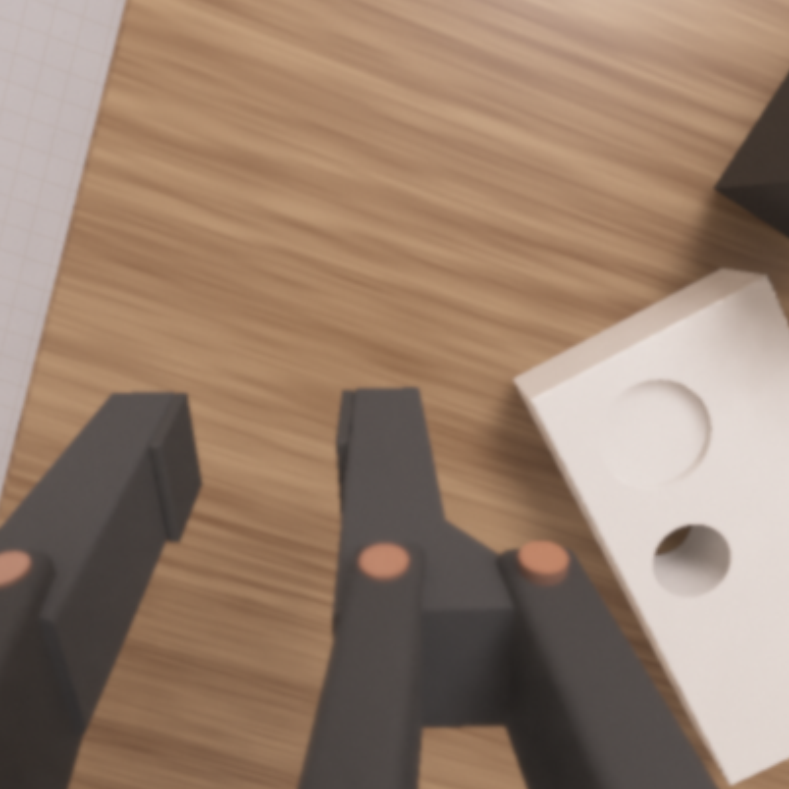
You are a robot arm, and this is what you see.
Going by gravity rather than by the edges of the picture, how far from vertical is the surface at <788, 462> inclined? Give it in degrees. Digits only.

90

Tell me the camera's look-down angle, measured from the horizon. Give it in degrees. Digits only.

77

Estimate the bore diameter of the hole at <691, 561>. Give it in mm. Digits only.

18

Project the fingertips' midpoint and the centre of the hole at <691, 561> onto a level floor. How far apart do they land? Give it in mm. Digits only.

96

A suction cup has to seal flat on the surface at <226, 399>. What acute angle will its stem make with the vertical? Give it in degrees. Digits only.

0

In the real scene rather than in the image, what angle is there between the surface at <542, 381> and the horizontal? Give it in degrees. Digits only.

89

